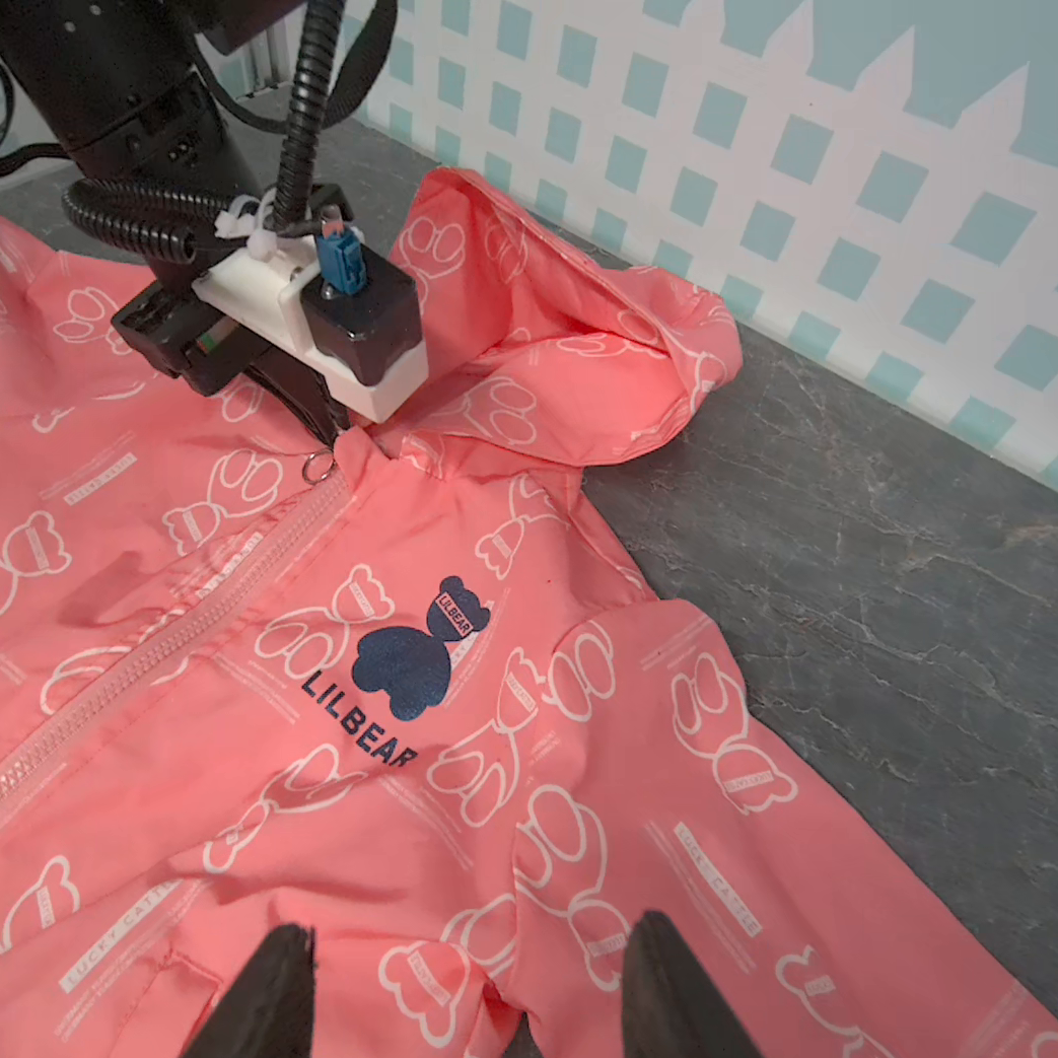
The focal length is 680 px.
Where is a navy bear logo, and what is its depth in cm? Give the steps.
Position in the image: (404, 665)
Edges: (379, 690), (479, 600)
Size in the image = √((479 − 379)² + (690 − 600)²) = 135 px
Real size ≈ 6.3 cm
Depth = focal length × real size ÷ size in the image = 680 × 6.3 ÷ 135 = 31.7 cm
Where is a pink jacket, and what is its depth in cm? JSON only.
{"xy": [140, 682], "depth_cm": 30.0}
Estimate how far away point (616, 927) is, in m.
0.232
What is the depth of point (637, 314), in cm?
36.7
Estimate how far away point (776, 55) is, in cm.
42.5
